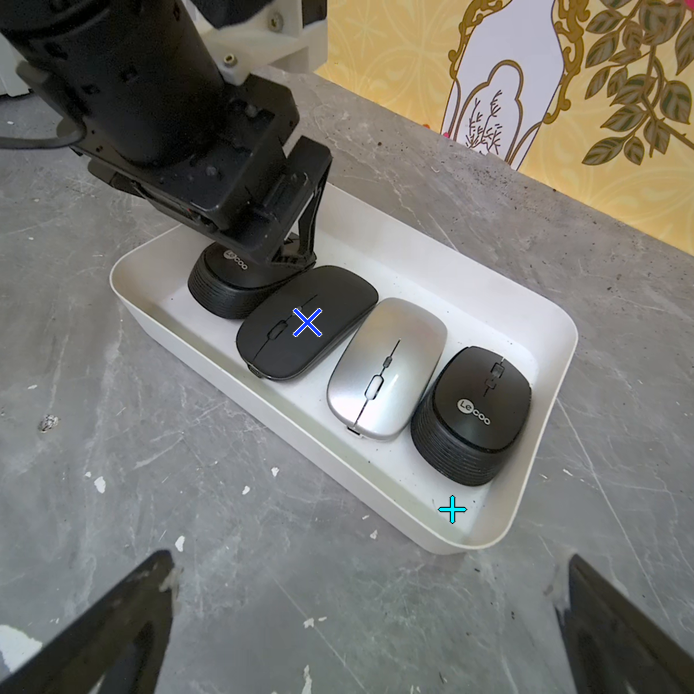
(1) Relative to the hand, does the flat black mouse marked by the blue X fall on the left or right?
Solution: left
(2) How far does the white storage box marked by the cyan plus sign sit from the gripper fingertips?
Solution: 0.147 m
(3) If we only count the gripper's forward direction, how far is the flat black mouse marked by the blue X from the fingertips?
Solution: 0.189 m
